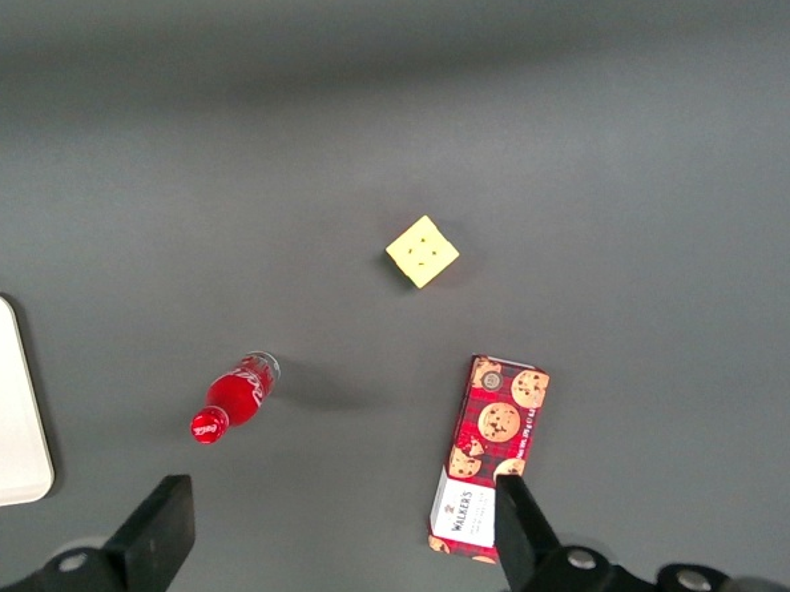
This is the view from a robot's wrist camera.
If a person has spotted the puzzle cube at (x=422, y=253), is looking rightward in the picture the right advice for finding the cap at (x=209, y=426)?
no
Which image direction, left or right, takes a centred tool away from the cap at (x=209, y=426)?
right
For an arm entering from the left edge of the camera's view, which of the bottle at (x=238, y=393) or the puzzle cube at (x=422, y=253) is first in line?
the bottle
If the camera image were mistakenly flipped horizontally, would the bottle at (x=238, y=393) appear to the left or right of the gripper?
right
